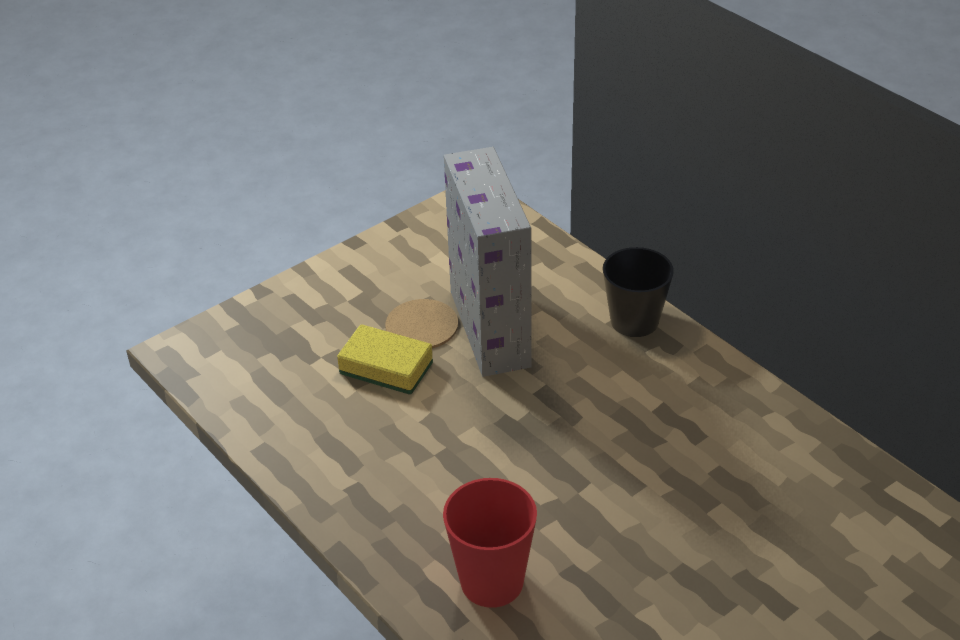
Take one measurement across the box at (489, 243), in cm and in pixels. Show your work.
True size ≈ 25.2 cm
Endpoints: (484, 148), (496, 373)
Apparent size = sqrt((496 - 484)^2 + (373 - 148)^2) = 225 px
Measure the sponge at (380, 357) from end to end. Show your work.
True size ≈ 9.9 cm
Endpoints: (343, 347), (426, 370)
Apparent size = sqrt((426 - 343)^2 + (370 - 347)^2) = 86 px
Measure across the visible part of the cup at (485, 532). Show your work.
True size ≈ 12.0 cm
Endpoints: (472, 601), (497, 478)
Apparent size = sqrt((497 - 472)^2 + (601 - 478)^2) = 126 px
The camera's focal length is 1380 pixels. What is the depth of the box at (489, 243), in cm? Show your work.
Distance = focal length * true size / apparent size = 1380 * 25.2 / 225 = 154.6 cm
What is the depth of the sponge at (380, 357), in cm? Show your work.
Distance = focal length * true size / apparent size = 1380 * 9.9 / 86 = 158.9 cm
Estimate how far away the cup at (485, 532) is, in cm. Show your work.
Distance = focal length * true size / apparent size = 1380 * 12.0 / 126 = 131.4 cm
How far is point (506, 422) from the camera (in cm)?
151.2
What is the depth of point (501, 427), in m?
1.51
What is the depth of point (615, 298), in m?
1.57
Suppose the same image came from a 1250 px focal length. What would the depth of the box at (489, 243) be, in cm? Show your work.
Distance = focal length * true size / apparent size = 1250 * 25.2 / 225 = 140.0 cm
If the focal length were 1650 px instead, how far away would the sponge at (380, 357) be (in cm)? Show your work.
Distance = focal length * true size / apparent size = 1650 * 9.9 / 86 = 189.9 cm
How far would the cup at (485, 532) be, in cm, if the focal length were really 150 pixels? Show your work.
Distance = focal length * true size / apparent size = 150 * 12.0 / 126 = 14.3 cm
